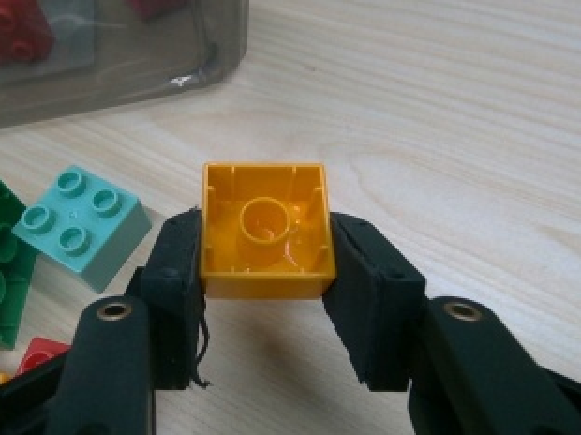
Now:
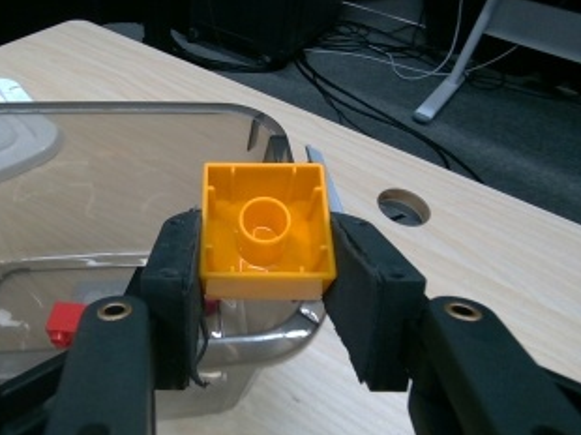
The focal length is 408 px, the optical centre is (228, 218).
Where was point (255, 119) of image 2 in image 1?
out of view
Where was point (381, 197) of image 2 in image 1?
out of view
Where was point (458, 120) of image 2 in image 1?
out of view
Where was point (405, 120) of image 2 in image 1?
out of view
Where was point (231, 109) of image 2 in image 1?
out of view
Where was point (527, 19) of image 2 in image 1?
out of view
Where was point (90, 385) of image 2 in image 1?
on the gripper
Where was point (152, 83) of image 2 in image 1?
out of view
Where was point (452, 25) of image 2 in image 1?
out of view
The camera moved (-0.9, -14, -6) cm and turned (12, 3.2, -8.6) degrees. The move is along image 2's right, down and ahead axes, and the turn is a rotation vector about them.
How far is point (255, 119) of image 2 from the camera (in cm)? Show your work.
Same point in image 1: out of view, so can't triangulate
Estimated depth ≈ 24.8 cm
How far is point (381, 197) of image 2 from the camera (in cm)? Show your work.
Same point in image 1: out of view, so can't triangulate
Estimated depth ≈ 40.3 cm
